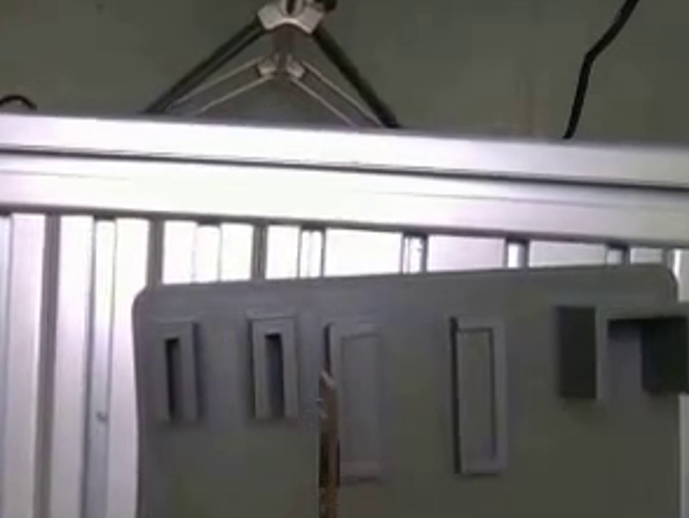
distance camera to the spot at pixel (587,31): 1203 mm
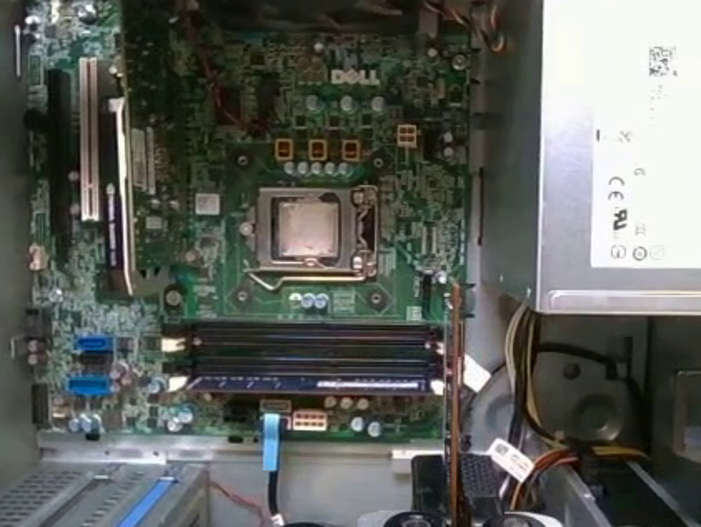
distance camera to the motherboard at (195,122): 375 mm
